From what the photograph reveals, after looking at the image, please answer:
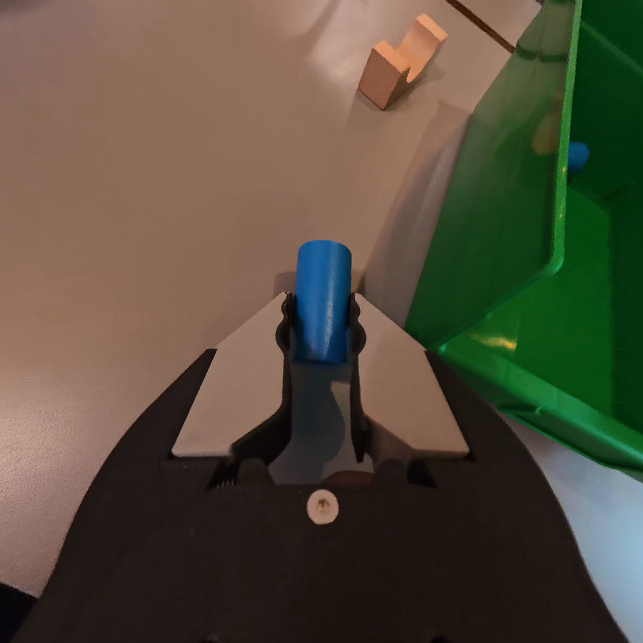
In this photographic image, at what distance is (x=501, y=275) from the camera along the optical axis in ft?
0.317

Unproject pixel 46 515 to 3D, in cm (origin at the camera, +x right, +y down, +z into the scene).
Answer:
(-10.8, 7.6, 10.6)

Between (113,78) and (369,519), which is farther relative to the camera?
(113,78)

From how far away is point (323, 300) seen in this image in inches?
4.96

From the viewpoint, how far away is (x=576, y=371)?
20.9cm

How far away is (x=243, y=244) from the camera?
0.161 metres

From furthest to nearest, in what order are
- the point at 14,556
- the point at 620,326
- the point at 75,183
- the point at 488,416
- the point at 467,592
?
the point at 620,326 → the point at 75,183 → the point at 14,556 → the point at 488,416 → the point at 467,592

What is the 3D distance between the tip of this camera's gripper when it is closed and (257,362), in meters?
0.073

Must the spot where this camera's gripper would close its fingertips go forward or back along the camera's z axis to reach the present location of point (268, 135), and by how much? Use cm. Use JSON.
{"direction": "forward", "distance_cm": 3.6}

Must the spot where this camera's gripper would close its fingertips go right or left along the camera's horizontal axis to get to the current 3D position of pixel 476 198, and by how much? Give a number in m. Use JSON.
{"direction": "right", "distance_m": 0.089}

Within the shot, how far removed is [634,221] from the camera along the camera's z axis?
0.850ft

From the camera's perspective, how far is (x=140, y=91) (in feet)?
0.554

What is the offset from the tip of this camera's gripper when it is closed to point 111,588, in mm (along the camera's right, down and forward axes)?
(-31, 54, -112)

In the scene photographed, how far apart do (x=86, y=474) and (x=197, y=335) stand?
2.81 inches

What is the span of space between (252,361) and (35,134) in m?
0.181

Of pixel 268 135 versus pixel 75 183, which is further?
pixel 268 135

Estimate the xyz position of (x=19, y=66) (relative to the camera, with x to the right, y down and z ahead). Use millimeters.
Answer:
(-169, -143, 151)

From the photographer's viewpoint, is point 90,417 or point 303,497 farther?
point 90,417

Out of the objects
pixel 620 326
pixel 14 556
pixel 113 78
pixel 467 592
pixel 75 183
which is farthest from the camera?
pixel 620 326

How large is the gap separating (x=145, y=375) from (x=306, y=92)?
0.762 ft

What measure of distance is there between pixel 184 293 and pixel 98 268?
1.62 inches

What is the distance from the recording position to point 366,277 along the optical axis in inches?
7.08

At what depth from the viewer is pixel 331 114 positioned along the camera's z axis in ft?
0.694

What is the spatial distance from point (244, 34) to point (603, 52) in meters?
0.277

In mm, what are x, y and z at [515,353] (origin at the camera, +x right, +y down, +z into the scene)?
(142, 23, 197)

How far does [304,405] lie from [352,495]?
96mm

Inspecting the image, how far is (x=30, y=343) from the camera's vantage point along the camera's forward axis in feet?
0.391
